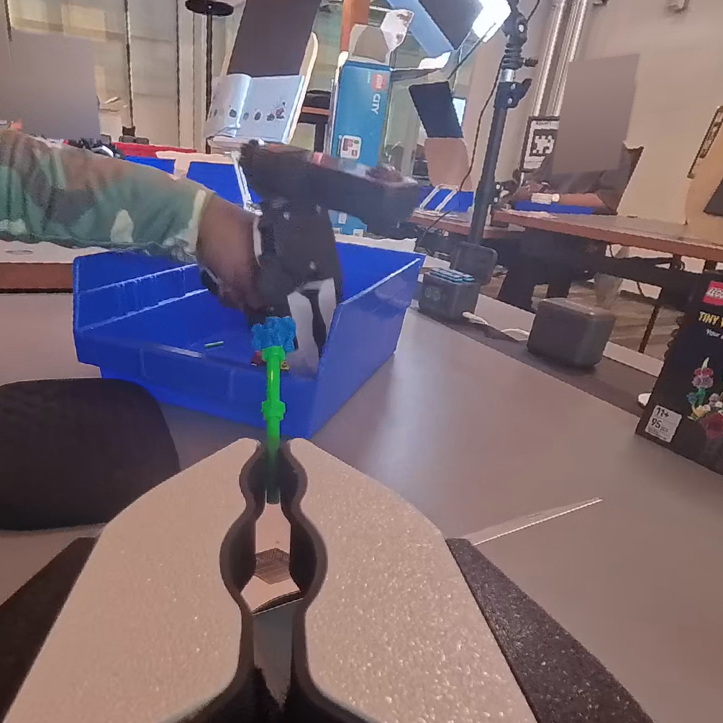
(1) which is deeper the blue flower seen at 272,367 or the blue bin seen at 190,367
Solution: The blue bin is further away.
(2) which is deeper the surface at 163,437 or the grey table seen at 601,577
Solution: The surface at 163,437 is further away.
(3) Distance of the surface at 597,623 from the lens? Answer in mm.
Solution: Somewhere near 277 mm.
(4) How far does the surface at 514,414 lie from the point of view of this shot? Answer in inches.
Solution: Its depth is about 21.0 in.
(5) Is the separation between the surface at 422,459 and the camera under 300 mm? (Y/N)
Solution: N
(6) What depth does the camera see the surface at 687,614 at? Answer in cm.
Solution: Roughly 29.5 cm.
